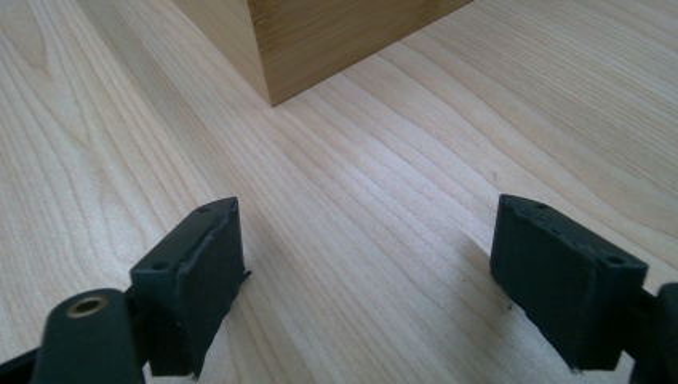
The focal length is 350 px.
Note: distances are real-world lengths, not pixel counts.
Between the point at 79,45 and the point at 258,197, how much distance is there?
0.380ft

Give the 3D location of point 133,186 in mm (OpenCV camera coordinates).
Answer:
(-68, -2, 116)

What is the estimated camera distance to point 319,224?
0.11 meters

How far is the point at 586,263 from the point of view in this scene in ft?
0.20

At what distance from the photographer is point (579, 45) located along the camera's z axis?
15.1cm

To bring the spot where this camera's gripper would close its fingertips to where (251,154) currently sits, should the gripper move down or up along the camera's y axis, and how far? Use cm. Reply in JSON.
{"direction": "up", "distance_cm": 2.2}

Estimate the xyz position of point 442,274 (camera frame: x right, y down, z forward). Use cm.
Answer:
(3.1, 2.4, 10.1)

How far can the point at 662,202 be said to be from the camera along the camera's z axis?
0.11m

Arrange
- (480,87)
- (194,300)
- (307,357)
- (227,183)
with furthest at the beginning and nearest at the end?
(480,87)
(227,183)
(307,357)
(194,300)

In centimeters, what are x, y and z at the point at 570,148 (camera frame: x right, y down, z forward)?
(8.3, -1.6, 12.4)

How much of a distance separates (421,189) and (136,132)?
0.10 m

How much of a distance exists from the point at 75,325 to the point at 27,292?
0.221 feet

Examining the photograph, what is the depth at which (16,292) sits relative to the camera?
0.324 feet

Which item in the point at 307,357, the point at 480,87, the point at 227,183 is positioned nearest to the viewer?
the point at 307,357

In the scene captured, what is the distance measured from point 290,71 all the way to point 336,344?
9.2 centimetres

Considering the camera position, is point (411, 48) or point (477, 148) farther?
point (411, 48)

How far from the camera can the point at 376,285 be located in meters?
0.10

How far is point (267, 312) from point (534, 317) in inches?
2.60

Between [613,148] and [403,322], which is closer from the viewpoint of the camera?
[403,322]

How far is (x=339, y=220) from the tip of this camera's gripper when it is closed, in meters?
0.009

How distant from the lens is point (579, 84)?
0.457 feet

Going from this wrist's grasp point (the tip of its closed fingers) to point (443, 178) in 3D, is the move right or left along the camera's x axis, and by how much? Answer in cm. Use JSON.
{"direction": "right", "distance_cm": 2.7}

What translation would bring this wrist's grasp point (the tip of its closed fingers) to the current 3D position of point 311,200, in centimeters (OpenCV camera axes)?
(-1.8, -0.6, 0.1)

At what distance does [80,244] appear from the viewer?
10.6 cm

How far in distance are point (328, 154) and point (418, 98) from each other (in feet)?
0.14

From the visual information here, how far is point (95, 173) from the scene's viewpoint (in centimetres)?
11.8

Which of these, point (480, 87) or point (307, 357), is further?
point (480, 87)
